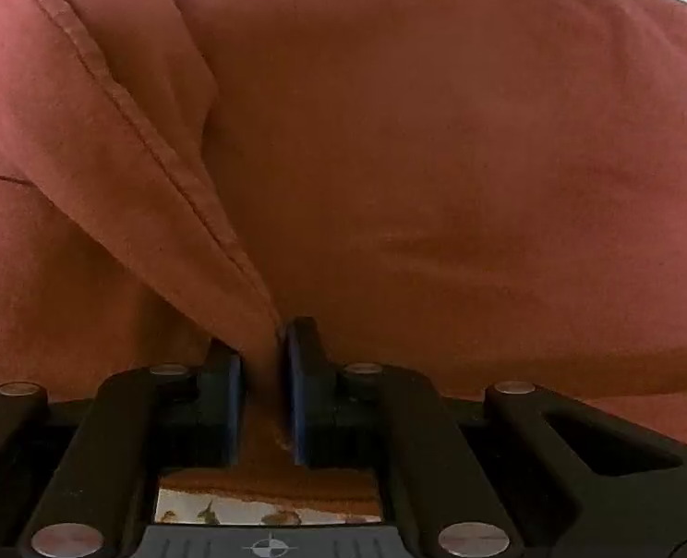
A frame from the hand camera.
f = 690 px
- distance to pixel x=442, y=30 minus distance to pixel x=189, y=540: 119 mm
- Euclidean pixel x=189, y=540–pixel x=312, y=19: 147 mm
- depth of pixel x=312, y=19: 175 mm
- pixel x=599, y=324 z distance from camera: 164 mm
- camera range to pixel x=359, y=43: 177 mm
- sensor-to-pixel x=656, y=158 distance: 186 mm
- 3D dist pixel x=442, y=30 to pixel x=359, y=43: 25 mm
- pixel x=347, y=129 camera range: 172 mm
